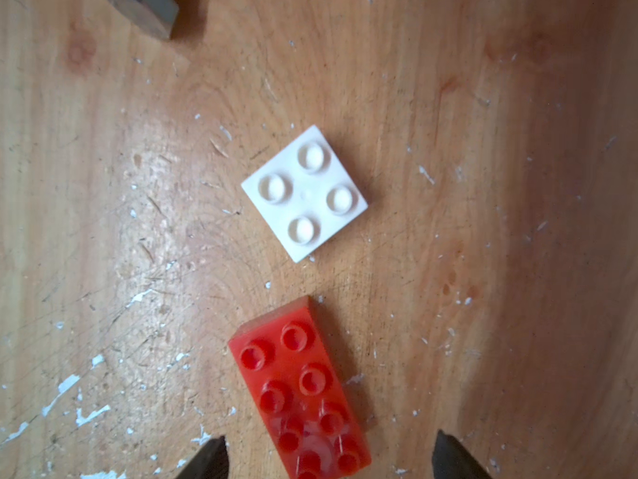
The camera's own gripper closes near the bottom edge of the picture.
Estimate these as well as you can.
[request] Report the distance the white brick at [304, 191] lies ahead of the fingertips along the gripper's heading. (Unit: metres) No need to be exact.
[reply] The white brick at [304, 191] is 0.05m ahead.
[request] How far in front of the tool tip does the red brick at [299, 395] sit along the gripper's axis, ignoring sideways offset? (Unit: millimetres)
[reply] About 24mm, forward only.
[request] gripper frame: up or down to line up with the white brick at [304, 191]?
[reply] The gripper should go up.
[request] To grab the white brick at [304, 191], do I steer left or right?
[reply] I'm going with left.
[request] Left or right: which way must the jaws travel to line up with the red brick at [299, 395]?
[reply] That's left.
